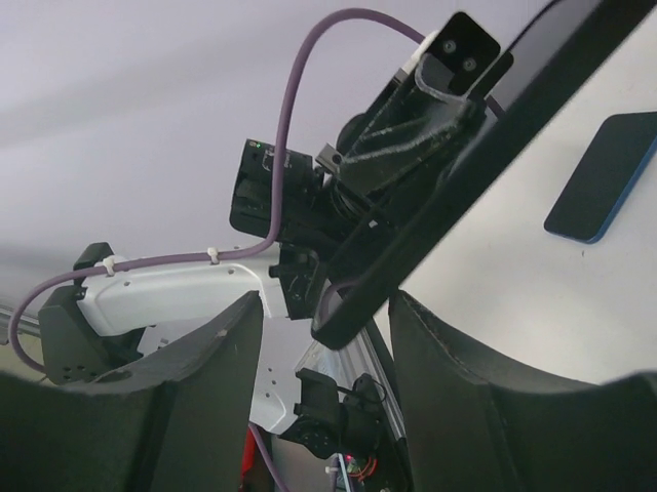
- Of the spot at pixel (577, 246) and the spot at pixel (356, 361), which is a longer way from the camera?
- the spot at pixel (356, 361)
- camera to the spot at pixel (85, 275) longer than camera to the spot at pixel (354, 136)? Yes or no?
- yes
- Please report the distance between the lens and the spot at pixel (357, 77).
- about 64.6 centimetres
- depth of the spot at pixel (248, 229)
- about 31.1 centimetres
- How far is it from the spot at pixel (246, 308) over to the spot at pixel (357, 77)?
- about 60.7 centimetres
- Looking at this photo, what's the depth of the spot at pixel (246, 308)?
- about 12.3 centimetres
